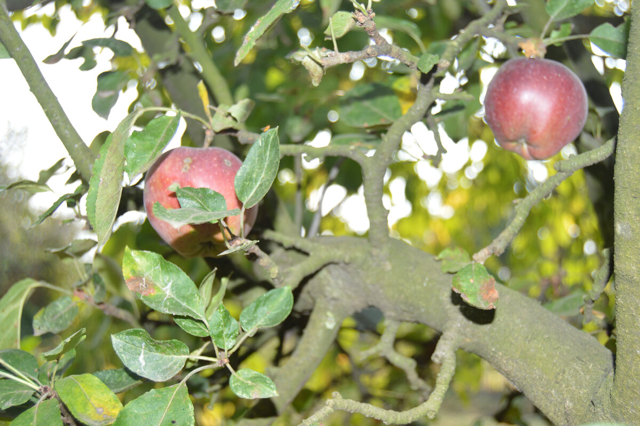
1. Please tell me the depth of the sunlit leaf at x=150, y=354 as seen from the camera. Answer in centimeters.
36.4 centimeters
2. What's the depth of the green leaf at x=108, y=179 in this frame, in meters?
0.368 meters
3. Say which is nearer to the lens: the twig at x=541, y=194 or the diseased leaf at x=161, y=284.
The diseased leaf
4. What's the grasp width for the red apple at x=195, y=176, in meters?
0.079 meters
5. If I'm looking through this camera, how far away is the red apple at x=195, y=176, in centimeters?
45.2 centimeters
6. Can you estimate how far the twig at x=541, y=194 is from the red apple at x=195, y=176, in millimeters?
236 millimeters
